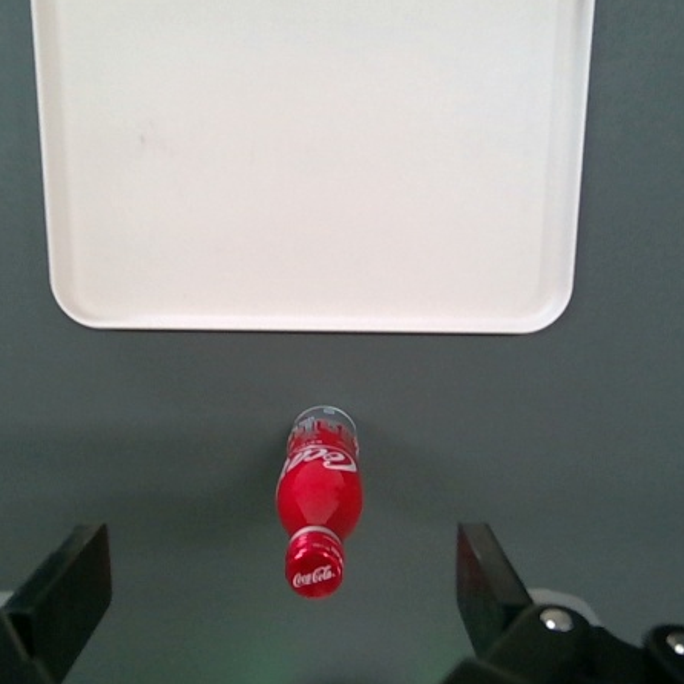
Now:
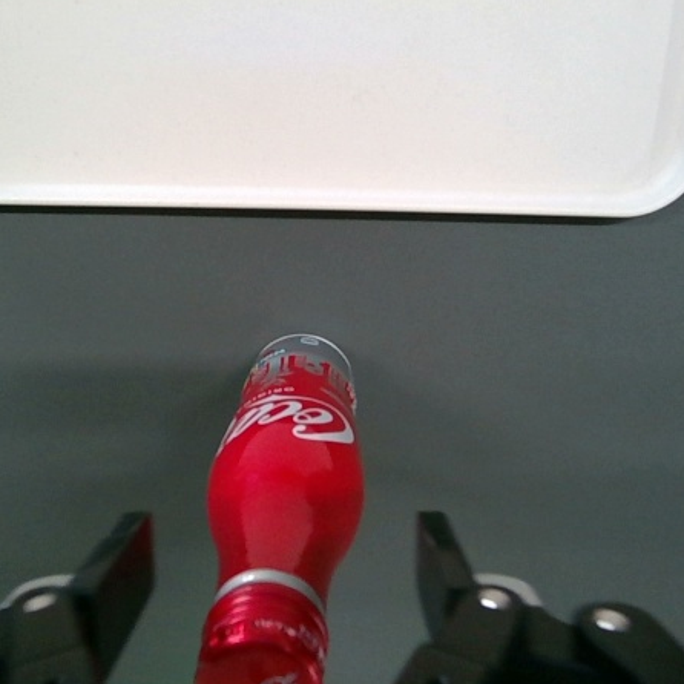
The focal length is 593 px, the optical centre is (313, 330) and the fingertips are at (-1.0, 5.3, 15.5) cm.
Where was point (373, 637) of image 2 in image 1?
[373, 617]
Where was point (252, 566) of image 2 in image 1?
[307, 524]
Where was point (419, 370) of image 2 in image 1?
[399, 428]
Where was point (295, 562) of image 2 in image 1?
[326, 524]
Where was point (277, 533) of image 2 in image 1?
[317, 511]
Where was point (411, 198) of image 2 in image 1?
[391, 321]
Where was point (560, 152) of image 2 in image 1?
[481, 293]
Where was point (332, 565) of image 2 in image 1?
[346, 532]
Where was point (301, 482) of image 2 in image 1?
[327, 488]
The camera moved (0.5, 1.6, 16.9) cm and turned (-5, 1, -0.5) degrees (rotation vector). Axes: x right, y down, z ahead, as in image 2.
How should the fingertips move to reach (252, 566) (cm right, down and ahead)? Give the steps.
Same point in image 1: (307, 524)
Lens distortion: small
Without the rotation = (307, 524) rotated by (5, -1, 0.5) degrees = (295, 468)
Disparity in y = 468 - 566 = -98 px
Pixels from centre = 468 - 330 = 138 px
Depth = (focal length · move down - pixels from centre · move ahead) / disparity = (593 · 1.6 - 138 · 16.9) / (-98) = (948.8 - 2332.2) / (-98) = -1383.4 / (-98) = 14.1 cm
Right of the camera = (x - centre x) · depth / focal length = (252 - 313) · 14.1 / 593 = -1.5 cm
Down from the camera = (y - centre y) · depth / focal length = (566 - 330) · 14.1 / 593 = 5.6 cm
Offset = (right, down, depth) - fingertips = (-1.5, 5.6, 14.1) - (-1.0, 5.3, 15.5) = (-0.5, 0.3, -1.4) cm
Between the fingers? yes
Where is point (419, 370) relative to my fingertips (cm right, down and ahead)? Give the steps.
Same point in image 1: (399, 428)
Lens distortion: small
Without the rotation = (399, 428) rotated by (5, -1, 0.5) degrees = (387, 376)
Disparity in x = 387 - 419 = -32 px
Pixels from centre = 387 - 313 = 74 px
Depth = (focal length · move right - pixels from centre · move ahead) / disparity = (593 · 0.5 - 74 · 16.9) / (-32) = (296.5 - 1250.6) / (-32) = -954.1 / (-32) = 29.8 cm
Right of the camera = (x - centre x) · depth / focal length = (419 - 313) · 29.8 / 593 = 5.3 cm
Down from the camera = (y - centre y) · depth / focal length = (370 - 330) · 29.8 / 593 = 2.0 cm
Offset = (right, down, depth) - fingertips = (5.3, 2.0, 29.8) - (-1.0, 5.3, 15.5) = (6.3, -3.3, 14.3) cm
Between the fingers? no
